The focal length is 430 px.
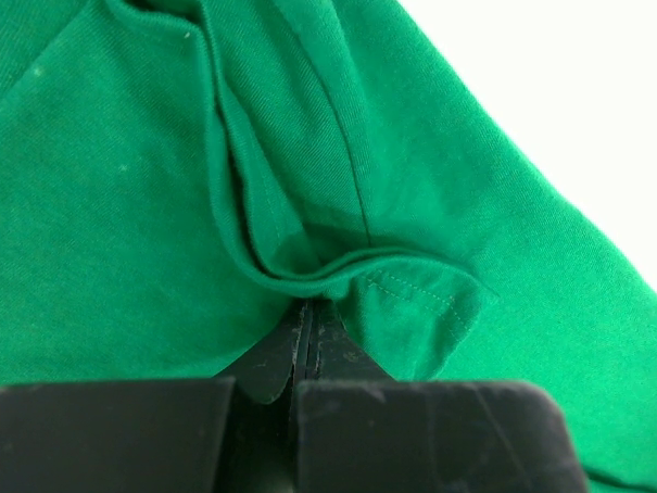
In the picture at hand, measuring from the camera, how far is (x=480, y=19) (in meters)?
0.121

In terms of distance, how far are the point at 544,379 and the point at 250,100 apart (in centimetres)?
15.9

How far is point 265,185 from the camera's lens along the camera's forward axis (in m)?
0.119

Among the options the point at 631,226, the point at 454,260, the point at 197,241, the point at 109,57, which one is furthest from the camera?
the point at 631,226

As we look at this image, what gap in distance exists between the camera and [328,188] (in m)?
0.120

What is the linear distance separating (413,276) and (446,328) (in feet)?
0.091

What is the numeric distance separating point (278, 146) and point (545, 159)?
93 millimetres

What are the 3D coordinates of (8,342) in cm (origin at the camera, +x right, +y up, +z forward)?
(-8.7, -2.6, 11.4)

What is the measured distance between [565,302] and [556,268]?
0.67 inches

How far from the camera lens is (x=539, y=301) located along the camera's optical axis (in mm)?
154

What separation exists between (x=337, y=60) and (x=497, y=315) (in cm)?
10.6

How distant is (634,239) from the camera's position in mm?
171

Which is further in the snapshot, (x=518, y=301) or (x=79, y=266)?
(x=518, y=301)

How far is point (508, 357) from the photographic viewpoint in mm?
166

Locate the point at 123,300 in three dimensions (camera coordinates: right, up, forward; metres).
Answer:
(-0.058, -0.015, 0.119)

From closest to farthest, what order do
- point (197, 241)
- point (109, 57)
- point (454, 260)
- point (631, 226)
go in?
point (109, 57) → point (197, 241) → point (454, 260) → point (631, 226)

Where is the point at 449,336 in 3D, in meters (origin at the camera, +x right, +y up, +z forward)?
(0.043, -0.032, 0.151)

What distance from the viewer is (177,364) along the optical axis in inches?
5.16

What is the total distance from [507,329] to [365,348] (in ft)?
0.192

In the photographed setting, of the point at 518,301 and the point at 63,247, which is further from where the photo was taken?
the point at 518,301

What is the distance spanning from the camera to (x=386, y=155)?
123mm

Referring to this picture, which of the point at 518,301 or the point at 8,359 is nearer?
the point at 8,359

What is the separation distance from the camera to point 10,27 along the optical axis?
0.089 metres
